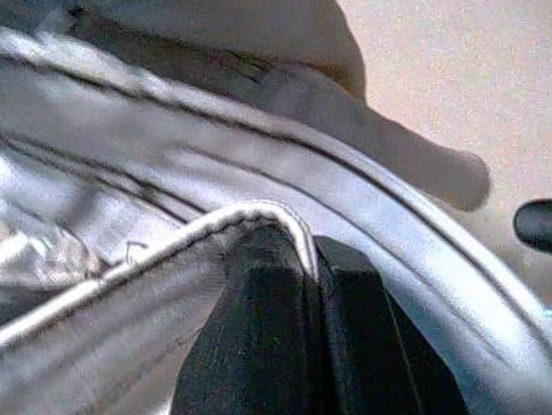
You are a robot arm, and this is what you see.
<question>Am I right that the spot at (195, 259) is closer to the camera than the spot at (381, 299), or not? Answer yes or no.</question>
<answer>no</answer>
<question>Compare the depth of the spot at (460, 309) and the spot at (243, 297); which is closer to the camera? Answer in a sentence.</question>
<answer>Looking at the spot at (460, 309) and the spot at (243, 297), the camera sits closer to the spot at (243, 297).</answer>
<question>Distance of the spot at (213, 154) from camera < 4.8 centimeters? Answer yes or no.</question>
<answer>no</answer>
